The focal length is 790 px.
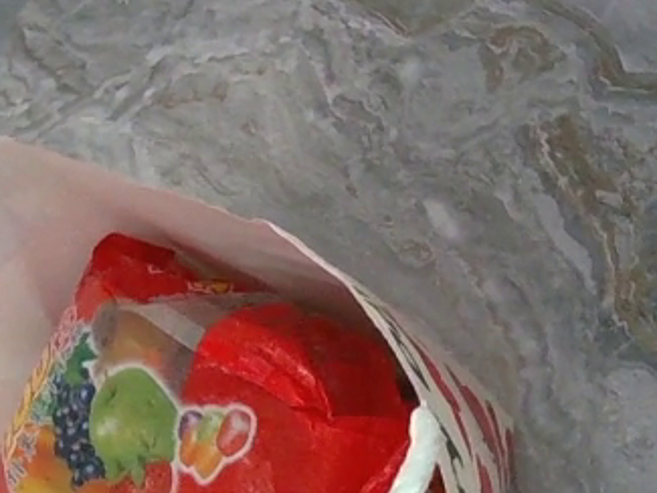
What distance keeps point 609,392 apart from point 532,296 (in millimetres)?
69

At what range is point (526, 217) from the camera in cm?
46.7

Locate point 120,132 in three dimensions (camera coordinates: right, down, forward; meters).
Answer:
(-0.156, -0.085, 0.602)

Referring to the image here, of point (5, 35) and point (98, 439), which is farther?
point (5, 35)

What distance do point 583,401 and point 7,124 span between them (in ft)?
1.619

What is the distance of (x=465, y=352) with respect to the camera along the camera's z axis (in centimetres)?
44.6

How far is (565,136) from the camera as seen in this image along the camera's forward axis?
0.478 metres

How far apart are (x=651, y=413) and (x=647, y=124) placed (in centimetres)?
17.0

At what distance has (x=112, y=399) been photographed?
0.247 meters

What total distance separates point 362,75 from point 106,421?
357mm

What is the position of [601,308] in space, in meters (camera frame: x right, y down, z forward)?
(0.149, 0.034, 0.431)

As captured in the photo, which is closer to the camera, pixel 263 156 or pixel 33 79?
pixel 263 156

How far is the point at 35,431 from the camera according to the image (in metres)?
0.264

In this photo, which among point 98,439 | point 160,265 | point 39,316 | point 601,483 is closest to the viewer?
point 98,439

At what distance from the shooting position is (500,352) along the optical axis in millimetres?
440

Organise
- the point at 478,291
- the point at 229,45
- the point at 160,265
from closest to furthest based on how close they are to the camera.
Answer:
1. the point at 160,265
2. the point at 478,291
3. the point at 229,45

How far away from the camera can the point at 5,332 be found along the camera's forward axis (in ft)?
1.022

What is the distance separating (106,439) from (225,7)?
0.441 meters

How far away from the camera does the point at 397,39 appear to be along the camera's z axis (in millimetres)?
549

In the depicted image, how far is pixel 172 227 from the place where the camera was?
26.8 cm

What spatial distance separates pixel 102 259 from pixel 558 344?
263mm

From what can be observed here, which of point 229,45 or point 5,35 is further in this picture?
point 5,35

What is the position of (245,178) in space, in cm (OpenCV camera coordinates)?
(-5.7, -4.5, 54.6)
